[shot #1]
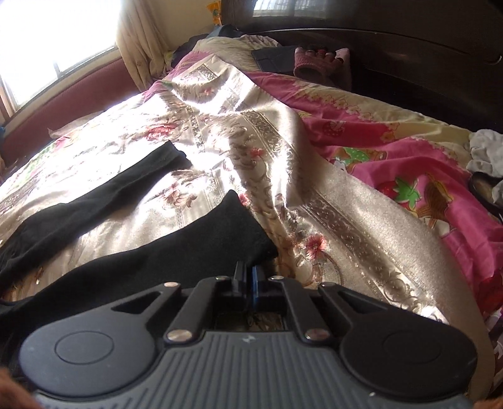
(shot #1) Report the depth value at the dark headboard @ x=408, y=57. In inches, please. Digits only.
12.9
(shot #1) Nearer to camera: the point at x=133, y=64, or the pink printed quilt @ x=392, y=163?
pink printed quilt @ x=392, y=163
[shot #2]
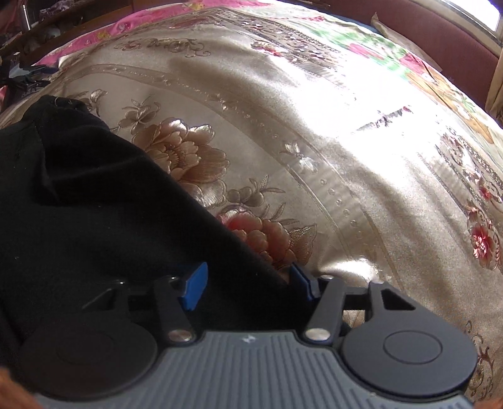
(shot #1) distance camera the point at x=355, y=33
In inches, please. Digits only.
16.4
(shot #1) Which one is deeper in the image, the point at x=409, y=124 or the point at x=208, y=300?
point at x=409, y=124
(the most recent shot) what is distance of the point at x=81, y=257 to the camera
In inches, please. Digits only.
4.9
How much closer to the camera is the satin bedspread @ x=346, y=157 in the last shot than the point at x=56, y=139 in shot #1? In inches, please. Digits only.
47.2
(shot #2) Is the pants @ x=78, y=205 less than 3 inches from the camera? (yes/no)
no
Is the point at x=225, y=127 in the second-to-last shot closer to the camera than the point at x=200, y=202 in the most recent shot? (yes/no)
no
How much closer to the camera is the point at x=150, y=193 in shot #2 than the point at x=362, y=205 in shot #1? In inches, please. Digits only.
1.8
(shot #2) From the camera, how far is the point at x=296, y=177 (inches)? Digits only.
7.3
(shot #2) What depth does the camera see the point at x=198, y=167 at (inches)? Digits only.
7.4
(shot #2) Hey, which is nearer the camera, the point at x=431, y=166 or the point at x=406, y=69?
point at x=431, y=166
